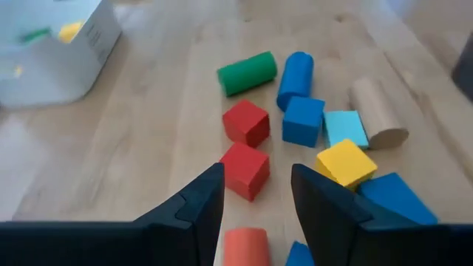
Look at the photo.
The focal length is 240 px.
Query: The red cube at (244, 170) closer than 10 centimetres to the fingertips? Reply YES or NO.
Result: YES.
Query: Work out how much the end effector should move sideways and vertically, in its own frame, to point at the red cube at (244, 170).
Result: 0.6 centimetres to the left / 2.8 centimetres down.
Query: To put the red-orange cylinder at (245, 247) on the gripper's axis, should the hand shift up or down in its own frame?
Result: Down.
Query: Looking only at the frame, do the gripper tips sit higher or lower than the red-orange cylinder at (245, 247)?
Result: Higher.
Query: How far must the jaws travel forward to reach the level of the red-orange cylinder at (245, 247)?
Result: Approx. 1.7 centimetres.
